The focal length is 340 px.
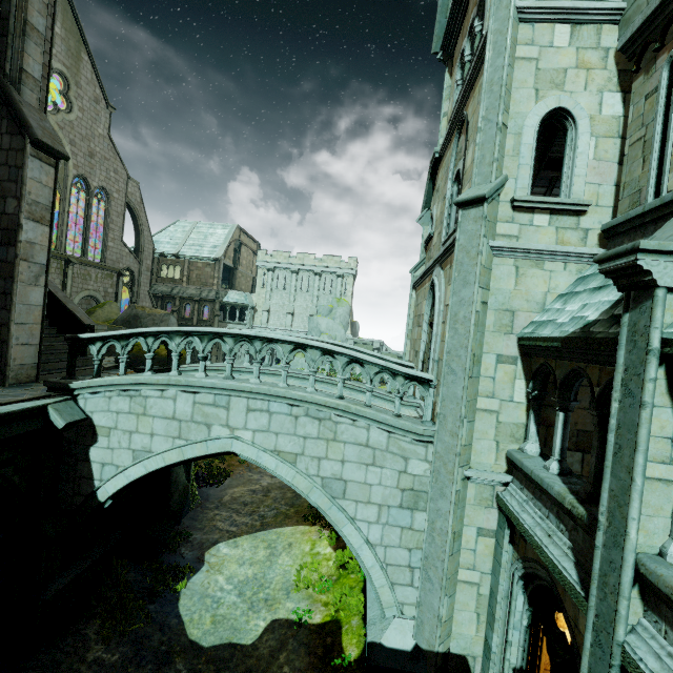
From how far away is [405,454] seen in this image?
746 centimetres

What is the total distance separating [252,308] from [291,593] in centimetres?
3907

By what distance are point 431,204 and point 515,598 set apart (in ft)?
42.2

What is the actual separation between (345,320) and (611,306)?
132ft

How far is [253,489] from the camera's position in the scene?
16797 millimetres

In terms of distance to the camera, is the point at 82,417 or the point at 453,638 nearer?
the point at 453,638

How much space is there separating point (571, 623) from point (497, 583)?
222cm

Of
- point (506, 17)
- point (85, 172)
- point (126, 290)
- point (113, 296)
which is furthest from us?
point (126, 290)

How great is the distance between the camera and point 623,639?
356cm

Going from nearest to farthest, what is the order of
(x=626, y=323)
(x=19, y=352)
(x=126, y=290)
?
1. (x=626, y=323)
2. (x=19, y=352)
3. (x=126, y=290)

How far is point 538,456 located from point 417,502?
2.66m

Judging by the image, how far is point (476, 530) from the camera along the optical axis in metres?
7.07

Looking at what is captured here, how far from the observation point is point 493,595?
6855 millimetres

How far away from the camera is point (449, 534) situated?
6652 mm

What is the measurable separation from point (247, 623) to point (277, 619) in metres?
0.81

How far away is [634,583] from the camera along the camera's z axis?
3609 millimetres

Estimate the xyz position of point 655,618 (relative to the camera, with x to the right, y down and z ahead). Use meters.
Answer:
(3.28, 2.90, 3.45)

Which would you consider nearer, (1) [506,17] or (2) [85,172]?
(1) [506,17]

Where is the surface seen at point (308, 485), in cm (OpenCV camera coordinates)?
(-63, 338, 764)

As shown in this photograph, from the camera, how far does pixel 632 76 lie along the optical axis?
22.1ft

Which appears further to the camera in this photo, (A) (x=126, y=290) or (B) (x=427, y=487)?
(A) (x=126, y=290)

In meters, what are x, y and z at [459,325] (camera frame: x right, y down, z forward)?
(2.49, -0.22, 6.84)

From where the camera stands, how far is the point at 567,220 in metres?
6.88
